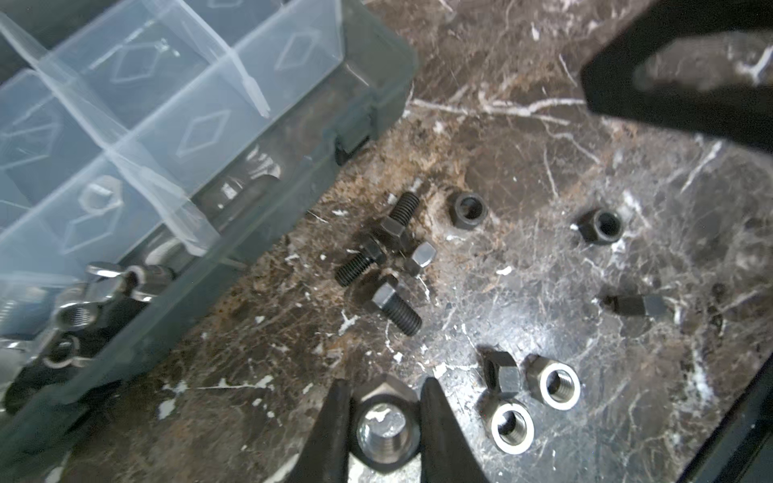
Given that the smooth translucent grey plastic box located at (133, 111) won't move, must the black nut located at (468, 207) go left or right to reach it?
Left.
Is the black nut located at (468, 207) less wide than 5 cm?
Yes.
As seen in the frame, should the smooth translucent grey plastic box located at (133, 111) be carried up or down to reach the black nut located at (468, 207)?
Down.
